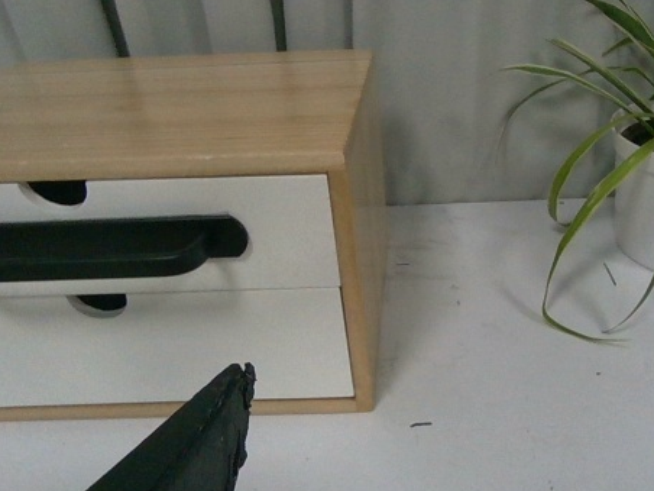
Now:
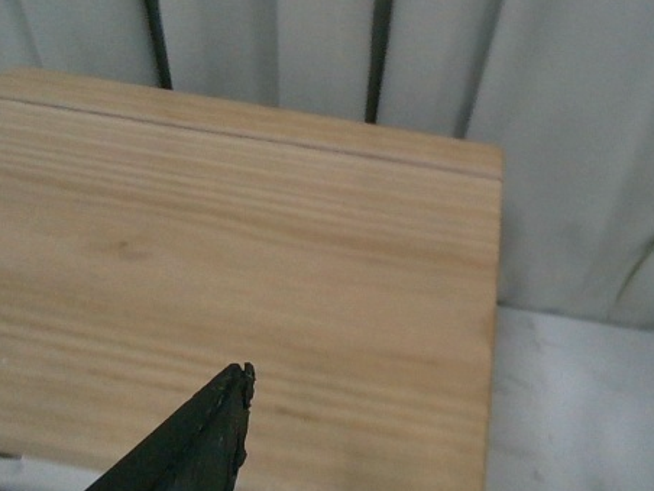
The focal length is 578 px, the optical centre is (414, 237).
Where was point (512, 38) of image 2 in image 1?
out of view
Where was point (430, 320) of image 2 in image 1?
[318, 106]
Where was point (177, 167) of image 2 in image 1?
[146, 81]
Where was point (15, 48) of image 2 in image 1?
[8, 56]
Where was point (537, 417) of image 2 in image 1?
[452, 258]
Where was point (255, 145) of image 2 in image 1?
[198, 68]
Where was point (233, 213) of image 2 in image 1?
[189, 91]
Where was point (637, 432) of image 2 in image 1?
[528, 253]
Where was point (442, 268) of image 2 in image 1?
[326, 91]
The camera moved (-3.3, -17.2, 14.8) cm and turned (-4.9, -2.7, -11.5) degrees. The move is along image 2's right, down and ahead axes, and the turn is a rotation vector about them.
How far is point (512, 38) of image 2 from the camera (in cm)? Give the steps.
Match in image 1: out of view, so can't triangulate
Depth by eye: about 39.4 cm
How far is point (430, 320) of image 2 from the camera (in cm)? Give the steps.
Match in image 1: (318, 106)
Lens distortion: small
Corrected for the turn = (318, 106) rotated by (4.9, 2.7, 11.5) degrees = (377, 40)
Shift in y = 40 - 320 = -280 px
Pixels from centre = 40 - 237 = -197 px
Depth = (focal length * move down - pixels from centre * move ahead) / shift = (578 * (-17.2) - (-197) * 14.8) / (-280) = (-9941.6 - (-2915.6)) / (-280) = -7026 / (-280) = 25.1 cm
